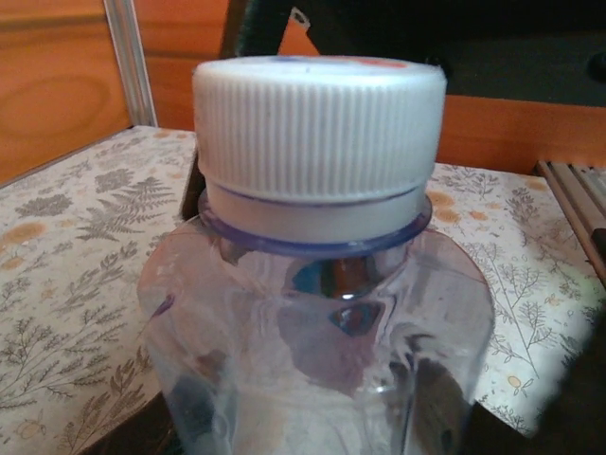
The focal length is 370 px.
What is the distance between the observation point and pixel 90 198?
18.26 inches

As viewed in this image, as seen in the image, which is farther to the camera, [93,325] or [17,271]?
[17,271]

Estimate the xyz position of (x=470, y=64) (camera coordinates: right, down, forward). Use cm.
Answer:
(4.4, -4.2, 9.6)

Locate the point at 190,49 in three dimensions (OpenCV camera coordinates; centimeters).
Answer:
(-20.1, -31.5, 65.5)

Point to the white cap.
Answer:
(320, 123)

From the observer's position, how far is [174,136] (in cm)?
66.2

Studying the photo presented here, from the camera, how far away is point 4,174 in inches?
21.05

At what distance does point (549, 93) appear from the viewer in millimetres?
87

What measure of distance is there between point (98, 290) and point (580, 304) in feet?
1.397

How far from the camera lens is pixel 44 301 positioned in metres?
0.312

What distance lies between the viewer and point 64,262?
35.8cm

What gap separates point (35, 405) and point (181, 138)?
0.495 m

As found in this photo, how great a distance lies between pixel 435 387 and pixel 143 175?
539 millimetres

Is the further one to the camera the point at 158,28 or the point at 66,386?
the point at 158,28

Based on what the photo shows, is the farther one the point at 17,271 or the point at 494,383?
the point at 17,271

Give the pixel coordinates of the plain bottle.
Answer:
(317, 341)

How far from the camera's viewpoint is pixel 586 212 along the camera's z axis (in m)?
0.445

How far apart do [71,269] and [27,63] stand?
0.384 m

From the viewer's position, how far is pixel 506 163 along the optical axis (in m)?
0.595
